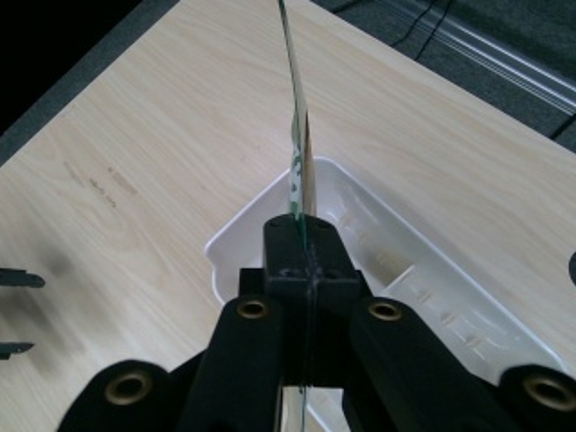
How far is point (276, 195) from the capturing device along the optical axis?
0.325m

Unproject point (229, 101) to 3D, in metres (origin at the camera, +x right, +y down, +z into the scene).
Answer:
(-0.068, -0.132, 0.448)

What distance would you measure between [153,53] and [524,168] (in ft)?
1.432

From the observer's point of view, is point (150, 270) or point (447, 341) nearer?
point (447, 341)

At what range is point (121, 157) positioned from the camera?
1.443 ft

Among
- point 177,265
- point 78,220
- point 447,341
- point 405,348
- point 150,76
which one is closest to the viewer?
point 405,348

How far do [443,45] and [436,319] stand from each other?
1.185 meters

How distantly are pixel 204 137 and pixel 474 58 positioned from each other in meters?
1.130

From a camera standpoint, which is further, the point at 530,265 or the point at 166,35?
the point at 166,35

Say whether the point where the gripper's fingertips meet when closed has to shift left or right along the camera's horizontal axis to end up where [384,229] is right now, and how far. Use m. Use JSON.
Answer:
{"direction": "right", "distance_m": 0.078}

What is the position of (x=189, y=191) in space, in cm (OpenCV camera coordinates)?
(-10.7, -2.6, 41.7)

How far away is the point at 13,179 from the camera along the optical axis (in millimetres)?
446

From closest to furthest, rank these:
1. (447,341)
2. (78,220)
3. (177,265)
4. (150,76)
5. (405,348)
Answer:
(405,348)
(447,341)
(177,265)
(78,220)
(150,76)

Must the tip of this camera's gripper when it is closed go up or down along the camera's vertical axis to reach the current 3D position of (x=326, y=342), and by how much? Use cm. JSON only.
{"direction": "down", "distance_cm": 2.0}

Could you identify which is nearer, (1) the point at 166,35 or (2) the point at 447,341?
(2) the point at 447,341

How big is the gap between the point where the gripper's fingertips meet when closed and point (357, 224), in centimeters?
25.7

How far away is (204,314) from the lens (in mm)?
374

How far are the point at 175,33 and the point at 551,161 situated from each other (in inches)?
17.50

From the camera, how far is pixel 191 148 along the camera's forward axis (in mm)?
434

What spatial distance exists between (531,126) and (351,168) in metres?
1.011

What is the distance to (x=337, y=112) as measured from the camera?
43.0cm

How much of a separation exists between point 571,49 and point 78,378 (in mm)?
1490

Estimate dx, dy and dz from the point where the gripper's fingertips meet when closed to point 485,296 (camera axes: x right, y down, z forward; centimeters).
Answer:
(13.0, 4.7, 15.6)

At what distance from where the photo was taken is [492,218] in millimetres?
378

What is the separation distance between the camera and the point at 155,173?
0.428 m

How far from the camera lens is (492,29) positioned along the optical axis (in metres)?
1.276

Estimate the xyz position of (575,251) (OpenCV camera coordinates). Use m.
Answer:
(0.251, 0.031, 0.362)
